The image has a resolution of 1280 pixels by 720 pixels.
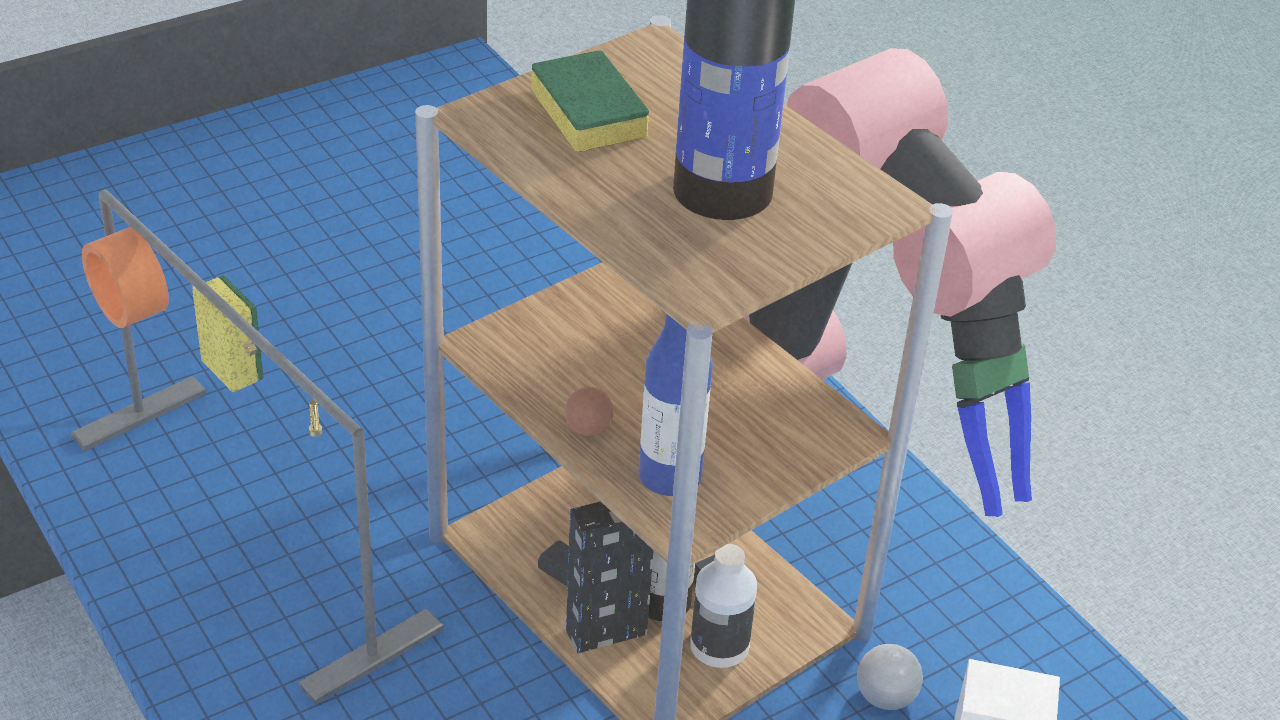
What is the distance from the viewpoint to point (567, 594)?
1.992 metres

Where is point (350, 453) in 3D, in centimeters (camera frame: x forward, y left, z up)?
(222.8, 33.4, -10.8)

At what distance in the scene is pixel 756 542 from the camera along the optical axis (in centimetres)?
214.0

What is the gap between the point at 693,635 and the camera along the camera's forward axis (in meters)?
2.001

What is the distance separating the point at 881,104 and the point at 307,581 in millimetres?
795

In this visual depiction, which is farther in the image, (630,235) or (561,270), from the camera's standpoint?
(561,270)

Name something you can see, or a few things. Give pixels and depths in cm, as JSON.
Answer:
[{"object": "box", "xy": [606, 579], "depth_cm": 194.7}]

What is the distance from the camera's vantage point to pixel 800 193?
1.701 metres

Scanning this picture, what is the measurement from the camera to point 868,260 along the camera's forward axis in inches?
150.60

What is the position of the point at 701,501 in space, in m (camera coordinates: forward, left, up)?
(1.795, -0.057, -0.132)

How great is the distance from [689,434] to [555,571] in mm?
503

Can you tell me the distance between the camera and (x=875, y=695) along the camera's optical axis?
1.948 meters

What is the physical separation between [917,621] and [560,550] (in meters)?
0.391

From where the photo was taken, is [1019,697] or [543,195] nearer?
[543,195]

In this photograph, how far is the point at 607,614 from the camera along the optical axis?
6.506 feet

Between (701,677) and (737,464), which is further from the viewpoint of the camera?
(701,677)

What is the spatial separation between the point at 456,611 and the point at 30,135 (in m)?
1.002

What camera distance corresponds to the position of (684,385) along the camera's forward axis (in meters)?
1.583
